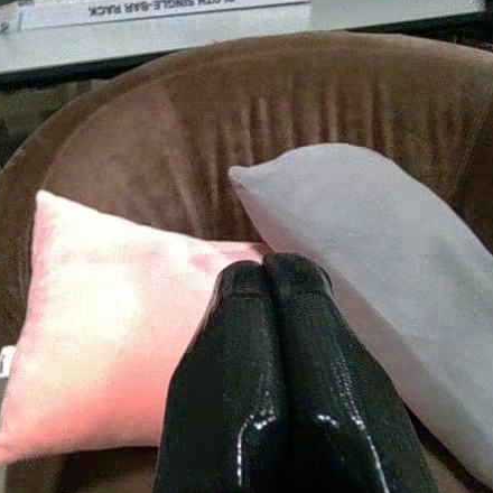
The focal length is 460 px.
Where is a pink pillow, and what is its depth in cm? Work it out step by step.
Pixel: (111, 349)
Edges: (105, 448), (150, 227)
Apparent span = √((150 − 105)² + (448 − 227)²) = 226 px
Actual span ≈ 22.3 cm
Depth = focal length × actual span ÷ apparent span = 460 × 22.3 ÷ 226 = 45.4 cm
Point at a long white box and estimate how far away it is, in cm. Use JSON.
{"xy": [156, 1], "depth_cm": 102.7}
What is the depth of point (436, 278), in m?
0.452
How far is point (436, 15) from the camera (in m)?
0.864
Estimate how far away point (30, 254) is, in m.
0.508
